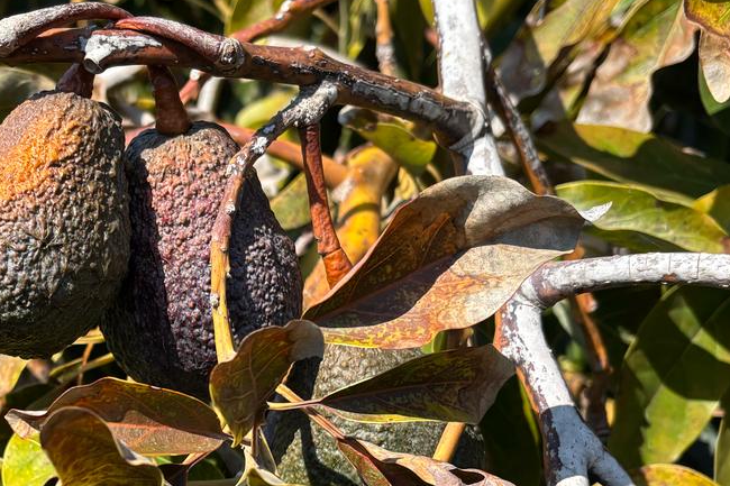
Q: Along the viewing direction, how far away is the avocado fruit at <184, 259>, in m? Format: JSON
A: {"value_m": 0.737}
Q: What is the longest measurement of the avocado fruit at <184, 259>, in m? Format: JSON
A: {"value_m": 0.103}
Q: In the real world, how wide is the avocado fruit at <184, 259>, in m? Format: JSON
A: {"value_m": 0.066}
